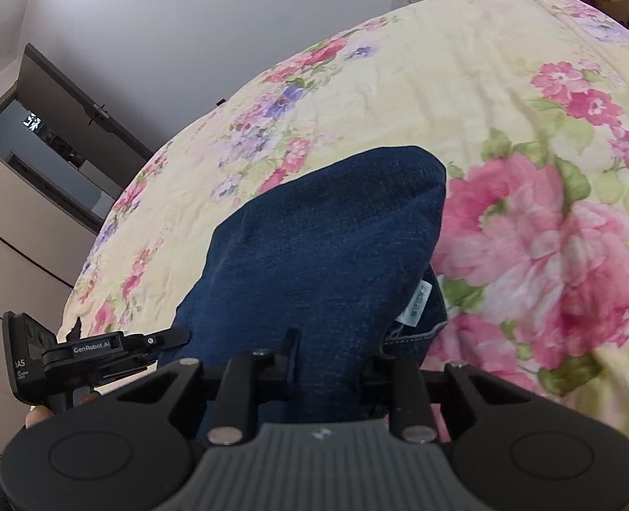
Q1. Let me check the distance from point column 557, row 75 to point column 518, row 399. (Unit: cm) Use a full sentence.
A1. From point column 557, row 75 to point column 518, row 399 it is 37.8cm.

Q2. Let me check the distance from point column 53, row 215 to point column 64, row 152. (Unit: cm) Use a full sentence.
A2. From point column 53, row 215 to point column 64, row 152 it is 308.1cm.

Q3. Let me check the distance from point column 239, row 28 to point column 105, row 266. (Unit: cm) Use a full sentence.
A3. From point column 239, row 28 to point column 105, row 266 it is 168.4cm.

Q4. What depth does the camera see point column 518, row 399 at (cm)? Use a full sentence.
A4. The distance between the lens and point column 518, row 399 is 6.4cm.

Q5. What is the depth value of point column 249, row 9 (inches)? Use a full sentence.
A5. Point column 249, row 9 appears at a camera distance of 62.0in.

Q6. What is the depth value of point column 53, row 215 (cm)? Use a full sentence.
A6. Seen from the camera, point column 53, row 215 lies at a depth of 174.0cm.

